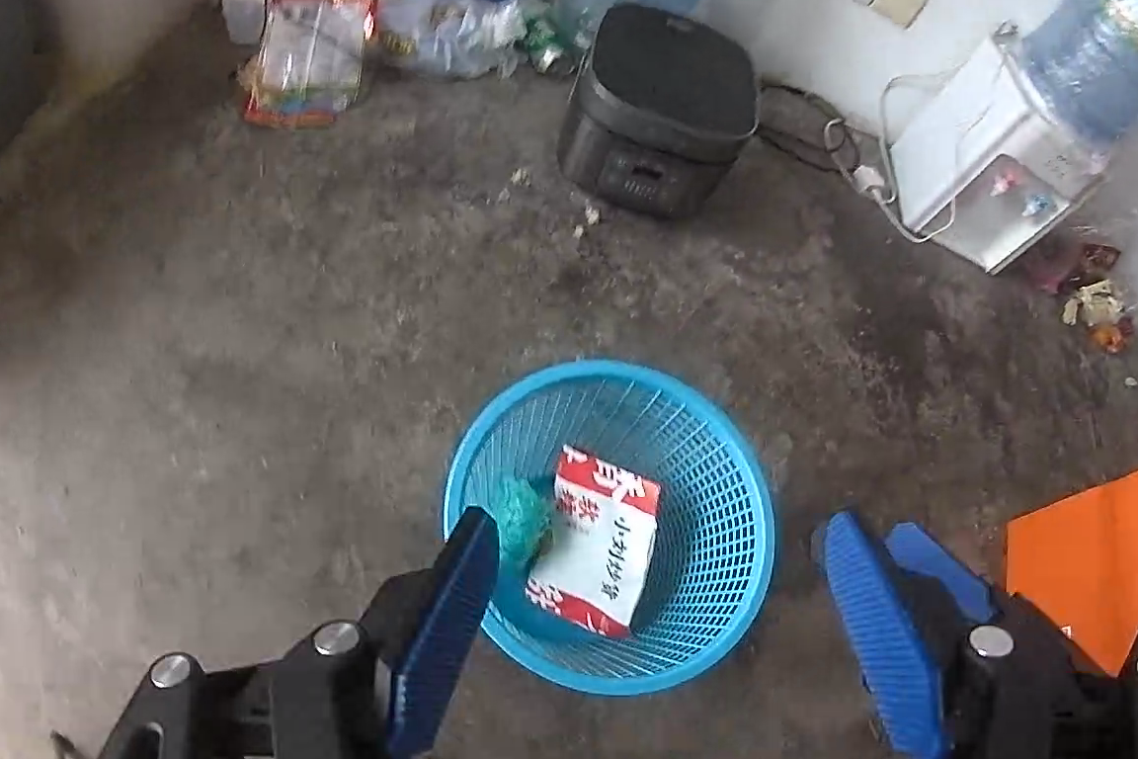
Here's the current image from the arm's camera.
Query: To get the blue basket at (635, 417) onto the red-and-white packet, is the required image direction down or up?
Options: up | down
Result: down
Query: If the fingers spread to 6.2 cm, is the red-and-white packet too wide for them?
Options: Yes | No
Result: Yes
